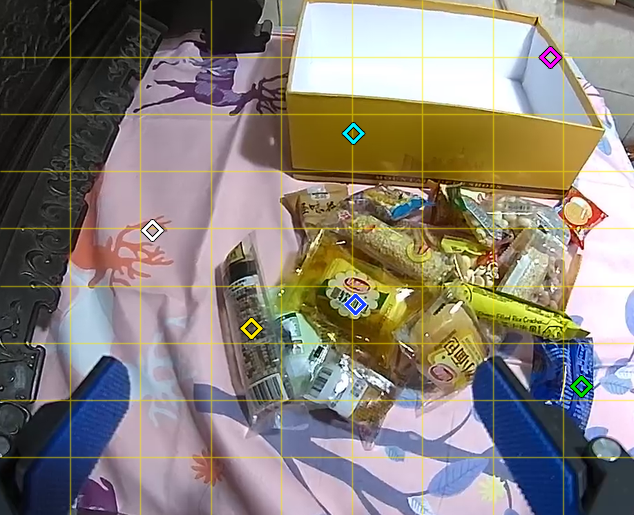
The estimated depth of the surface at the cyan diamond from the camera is 39.2cm.
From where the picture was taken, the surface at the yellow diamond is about 34.0cm away.
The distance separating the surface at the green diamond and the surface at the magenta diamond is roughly 39.3cm.
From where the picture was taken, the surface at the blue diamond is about 32.7cm away.
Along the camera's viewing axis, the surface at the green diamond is 31.3cm out.
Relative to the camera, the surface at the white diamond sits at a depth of 42.9cm.
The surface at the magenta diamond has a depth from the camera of 43.7cm.
